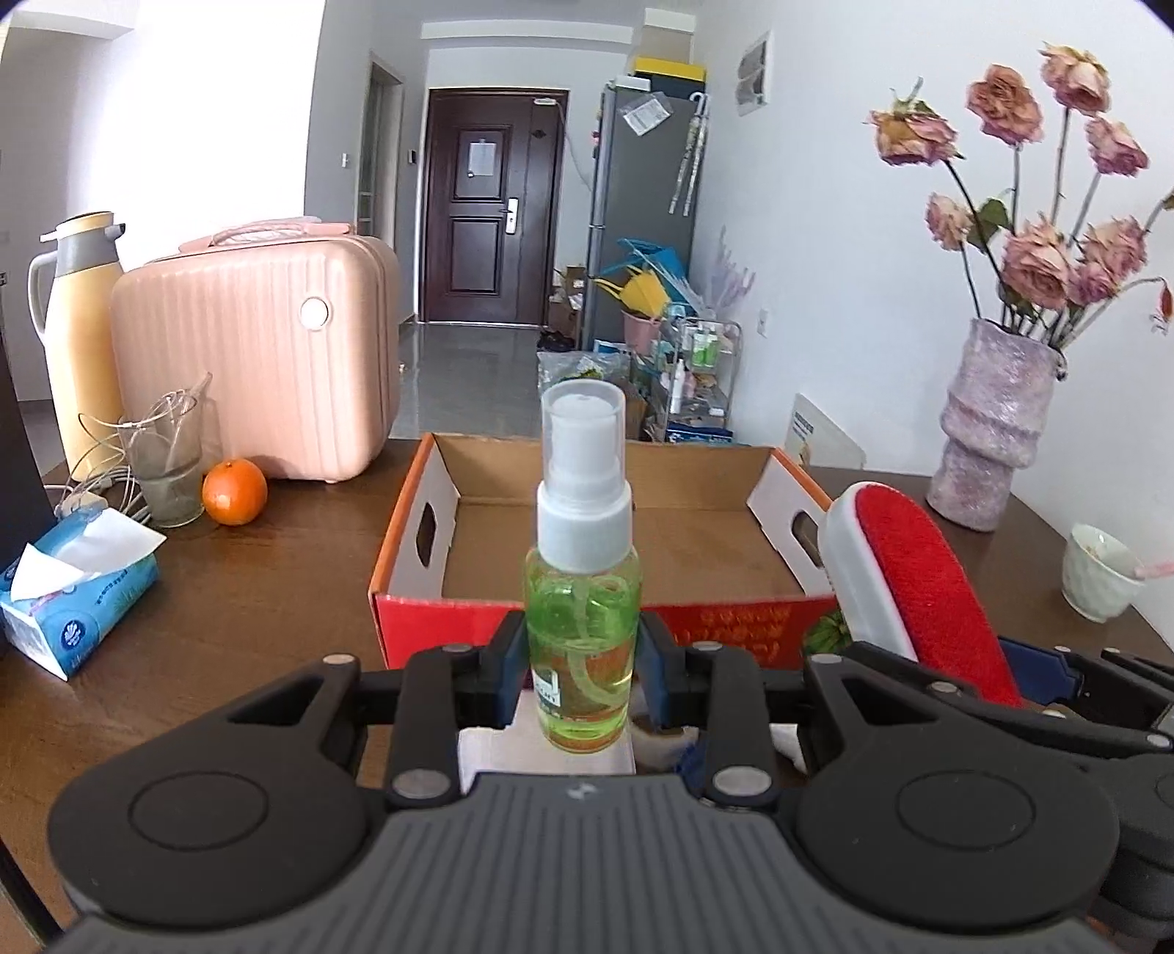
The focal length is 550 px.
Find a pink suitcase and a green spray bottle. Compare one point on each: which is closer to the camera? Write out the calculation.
Pink suitcase: at (287, 310), depth ≈ 40.9 cm
Green spray bottle: at (585, 564), depth ≈ 12.1 cm
Compare the depths: 12.1 < 40.9
Closer: green spray bottle
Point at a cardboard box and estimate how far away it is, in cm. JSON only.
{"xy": [719, 518], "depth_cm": 51.8}
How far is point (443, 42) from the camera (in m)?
3.282
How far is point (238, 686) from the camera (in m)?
0.279
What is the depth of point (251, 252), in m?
0.385
